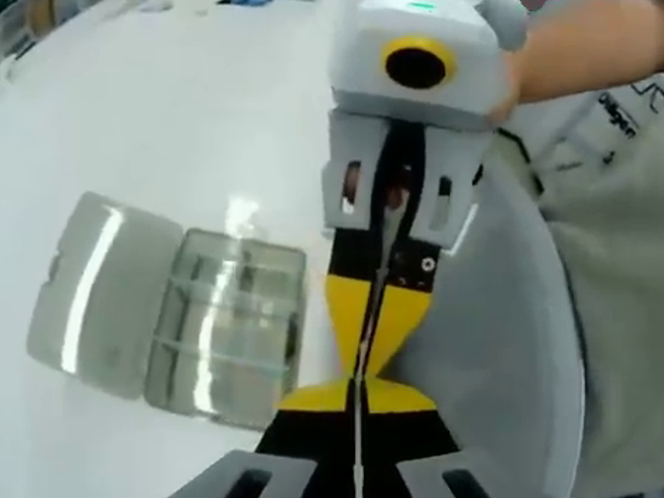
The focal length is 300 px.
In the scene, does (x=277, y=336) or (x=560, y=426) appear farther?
(x=277, y=336)

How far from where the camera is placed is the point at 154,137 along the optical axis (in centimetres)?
35.8

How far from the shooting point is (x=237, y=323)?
0.907 ft

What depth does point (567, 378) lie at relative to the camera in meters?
0.163

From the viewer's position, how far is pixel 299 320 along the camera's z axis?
0.296 m

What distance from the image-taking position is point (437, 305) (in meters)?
0.303

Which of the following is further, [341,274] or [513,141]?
[513,141]

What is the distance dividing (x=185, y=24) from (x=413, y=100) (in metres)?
0.816

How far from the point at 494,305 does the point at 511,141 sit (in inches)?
106.41

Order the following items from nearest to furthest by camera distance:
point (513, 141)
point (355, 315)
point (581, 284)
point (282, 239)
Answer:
point (355, 315)
point (581, 284)
point (282, 239)
point (513, 141)

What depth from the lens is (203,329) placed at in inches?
10.40

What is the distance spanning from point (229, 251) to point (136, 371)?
0.147 m

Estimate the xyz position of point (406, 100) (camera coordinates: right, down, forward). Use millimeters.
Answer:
(31, -63, 114)

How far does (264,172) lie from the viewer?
0.374 metres

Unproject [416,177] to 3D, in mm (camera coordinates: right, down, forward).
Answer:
(42, -36, 143)

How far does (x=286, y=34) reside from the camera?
602 mm

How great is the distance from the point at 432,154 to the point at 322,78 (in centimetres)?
48.7

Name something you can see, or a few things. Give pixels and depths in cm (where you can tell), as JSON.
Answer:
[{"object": "table", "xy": [168, 106], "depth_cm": 39.4}, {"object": "clear plastic guide fixture", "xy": [233, 332]}, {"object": "thin pale divider", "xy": [230, 292], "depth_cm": 28.8}]
